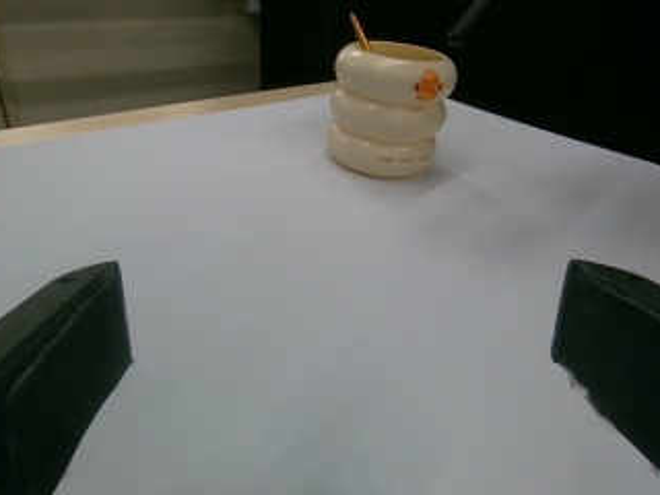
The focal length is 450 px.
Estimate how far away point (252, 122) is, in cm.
48.0
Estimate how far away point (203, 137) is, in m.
0.434
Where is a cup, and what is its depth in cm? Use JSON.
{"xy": [397, 79], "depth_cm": 34.0}
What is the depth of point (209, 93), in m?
1.757
